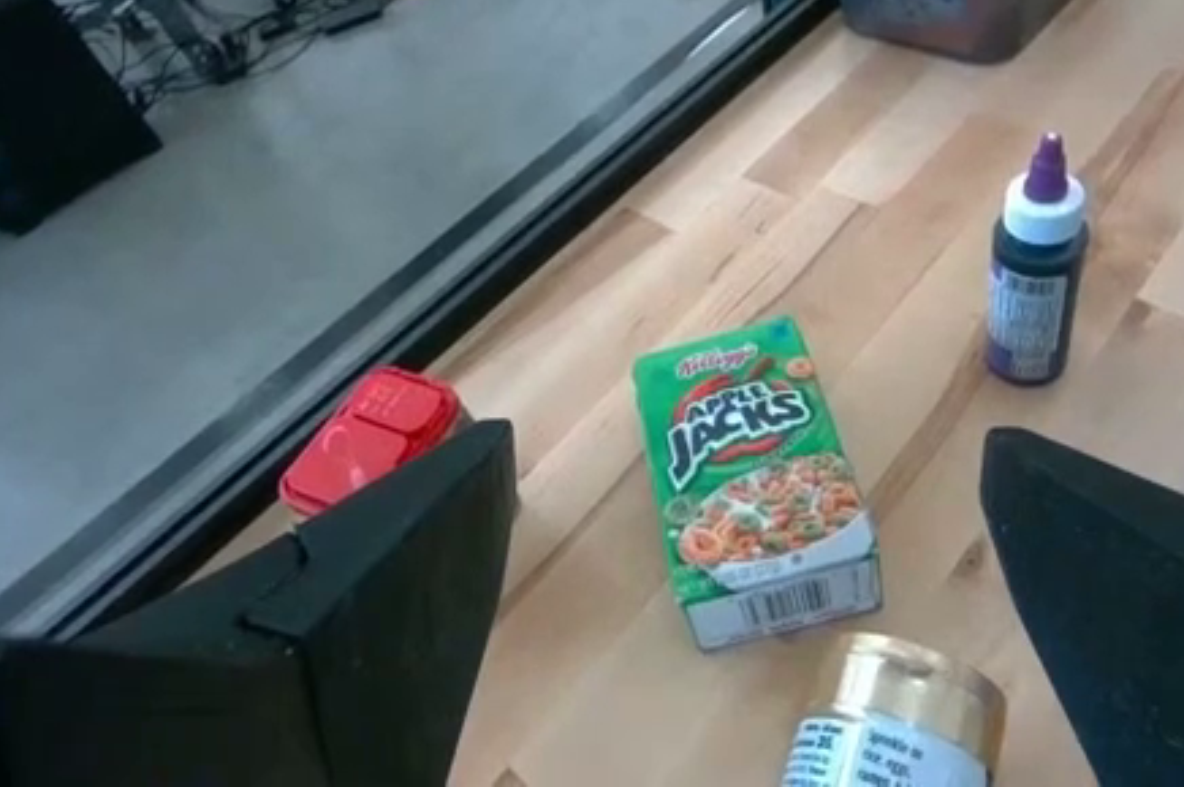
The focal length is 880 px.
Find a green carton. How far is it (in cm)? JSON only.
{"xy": [767, 527], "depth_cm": 31.3}
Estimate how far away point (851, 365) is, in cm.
40.7
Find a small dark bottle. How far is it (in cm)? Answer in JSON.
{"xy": [1033, 270], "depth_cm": 33.0}
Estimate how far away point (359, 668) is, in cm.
6.6
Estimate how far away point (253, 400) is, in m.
1.755
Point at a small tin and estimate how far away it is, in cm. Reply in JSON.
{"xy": [908, 715], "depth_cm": 24.6}
